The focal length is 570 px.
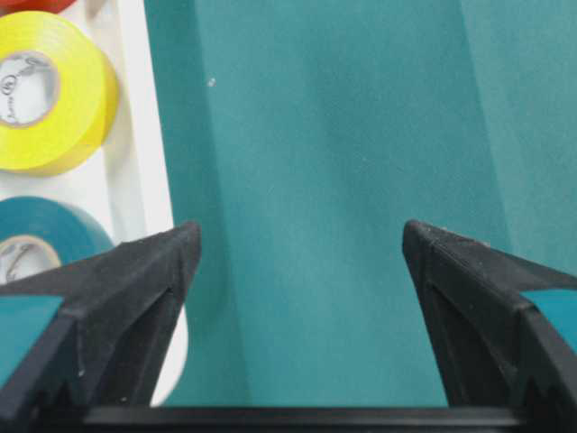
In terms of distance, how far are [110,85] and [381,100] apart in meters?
0.125

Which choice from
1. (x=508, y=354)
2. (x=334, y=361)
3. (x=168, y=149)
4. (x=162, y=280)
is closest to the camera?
(x=508, y=354)

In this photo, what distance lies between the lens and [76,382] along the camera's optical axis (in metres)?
0.095

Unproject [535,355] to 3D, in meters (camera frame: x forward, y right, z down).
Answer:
(0.088, 0.040, 0.022)

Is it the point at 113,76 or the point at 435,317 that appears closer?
the point at 435,317

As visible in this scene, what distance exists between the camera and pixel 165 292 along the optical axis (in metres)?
0.143

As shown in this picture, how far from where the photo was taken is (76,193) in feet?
0.884

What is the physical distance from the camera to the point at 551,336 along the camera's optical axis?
88 mm

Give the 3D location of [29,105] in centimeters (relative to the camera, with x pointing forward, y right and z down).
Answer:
(27.6, -12.1, -5.2)

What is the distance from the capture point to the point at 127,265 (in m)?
0.121

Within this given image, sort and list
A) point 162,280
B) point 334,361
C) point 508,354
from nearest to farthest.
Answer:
point 508,354, point 162,280, point 334,361

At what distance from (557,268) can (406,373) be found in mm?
77

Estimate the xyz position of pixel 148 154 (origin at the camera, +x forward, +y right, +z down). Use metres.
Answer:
(0.225, -0.051, -0.023)

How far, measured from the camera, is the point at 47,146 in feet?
0.832

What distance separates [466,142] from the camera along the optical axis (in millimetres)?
251

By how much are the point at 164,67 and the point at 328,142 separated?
0.087m

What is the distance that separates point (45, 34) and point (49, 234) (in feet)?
0.298

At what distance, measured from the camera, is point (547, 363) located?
85 mm

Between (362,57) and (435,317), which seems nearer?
(435,317)

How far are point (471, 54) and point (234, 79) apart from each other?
0.108 meters

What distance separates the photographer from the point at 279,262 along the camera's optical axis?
25.4 cm

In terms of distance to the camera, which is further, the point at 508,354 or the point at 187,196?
the point at 187,196

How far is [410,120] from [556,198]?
0.230 ft
